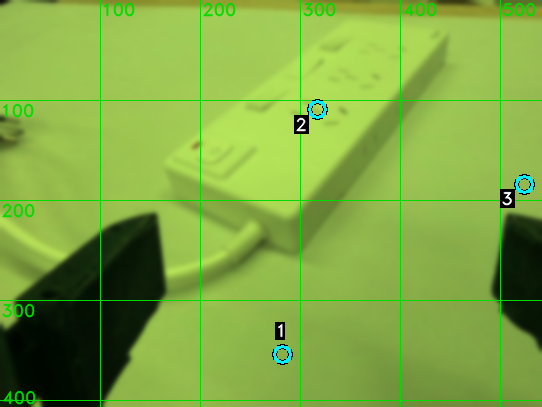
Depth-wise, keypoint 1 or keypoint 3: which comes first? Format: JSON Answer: {"value": "keypoint 1"}
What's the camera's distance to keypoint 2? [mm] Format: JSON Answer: {"value_mm": 214}
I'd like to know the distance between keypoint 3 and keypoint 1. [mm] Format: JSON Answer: {"value_mm": 150}
